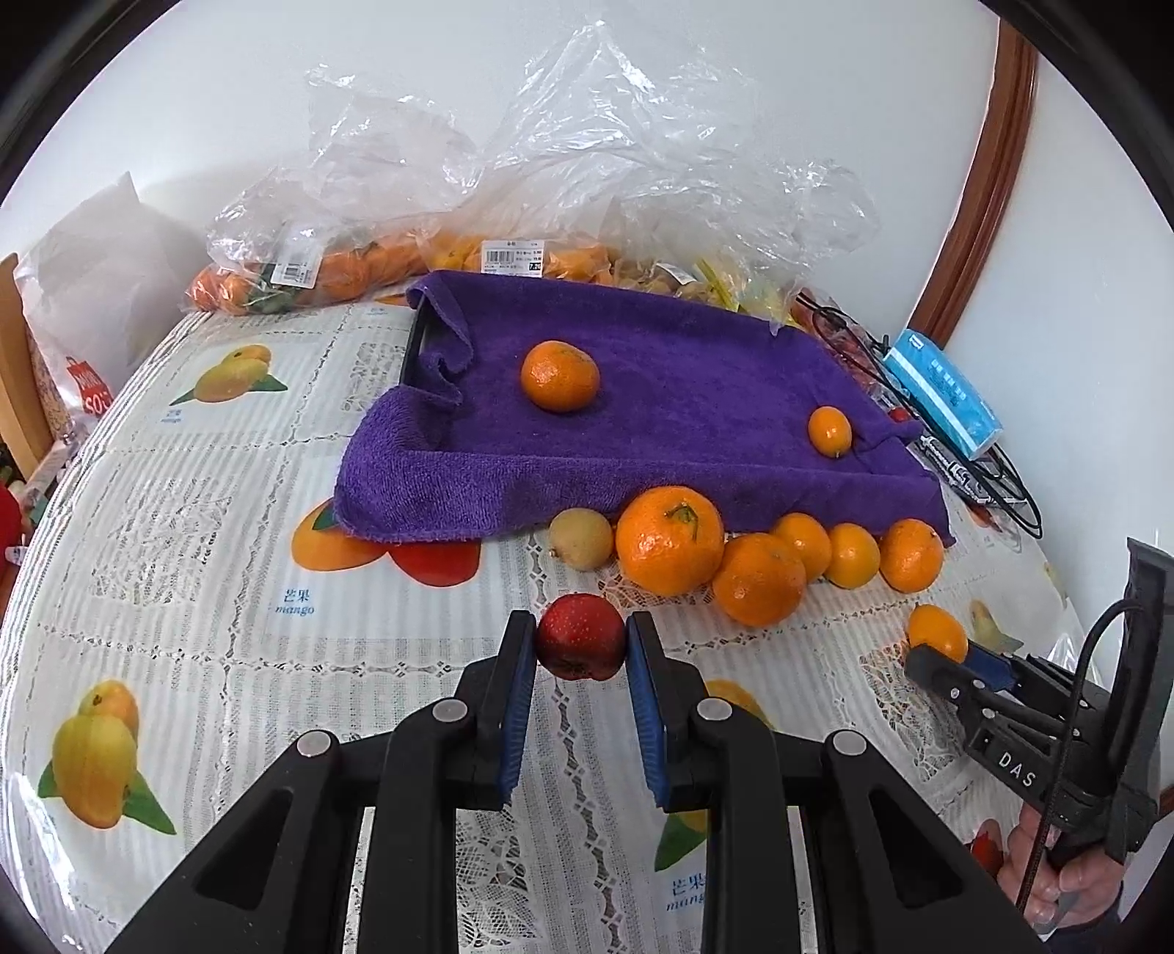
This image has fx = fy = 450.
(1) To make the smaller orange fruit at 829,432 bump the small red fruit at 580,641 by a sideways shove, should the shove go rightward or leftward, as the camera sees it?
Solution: leftward
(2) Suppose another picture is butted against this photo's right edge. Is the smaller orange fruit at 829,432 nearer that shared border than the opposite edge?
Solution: yes
